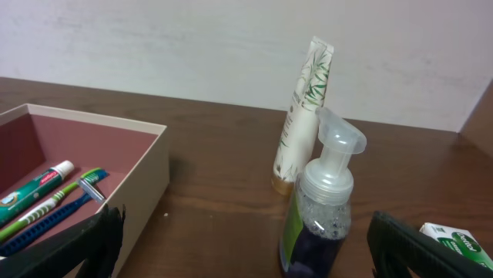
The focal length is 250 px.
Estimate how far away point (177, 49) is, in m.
0.546
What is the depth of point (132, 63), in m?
0.566
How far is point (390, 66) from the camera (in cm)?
54.8
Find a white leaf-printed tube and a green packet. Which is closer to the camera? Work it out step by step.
White leaf-printed tube: pixel (295, 147), depth ≈ 31.9 cm
Green packet: pixel (454, 238), depth ≈ 28.3 cm
Comparison: 28.3 < 31.9
Closer: green packet
